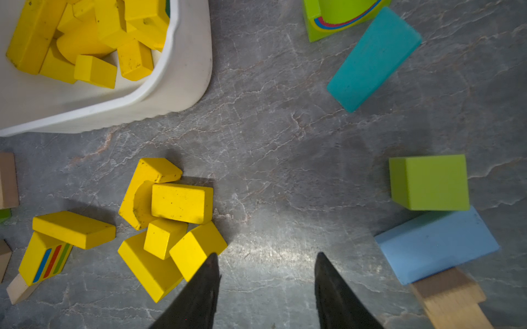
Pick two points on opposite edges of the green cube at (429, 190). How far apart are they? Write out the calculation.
Actual span ≈ 3.0 cm
Edges: (428, 156), (430, 210)
Span in pixels = √((430 - 428)² + (210 - 156)²) = 54 px
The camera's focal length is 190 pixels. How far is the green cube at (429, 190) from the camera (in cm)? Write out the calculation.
Depth = focal length × actual span / span in pixels = 190 × 3.0 / 54 = 10.6 cm
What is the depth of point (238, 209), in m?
0.174
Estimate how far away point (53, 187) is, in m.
0.247
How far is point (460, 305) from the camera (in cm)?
10.5
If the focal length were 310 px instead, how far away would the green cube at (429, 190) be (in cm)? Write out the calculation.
Depth = focal length × actual span / span in pixels = 310 × 3.0 / 54 = 17.2 cm
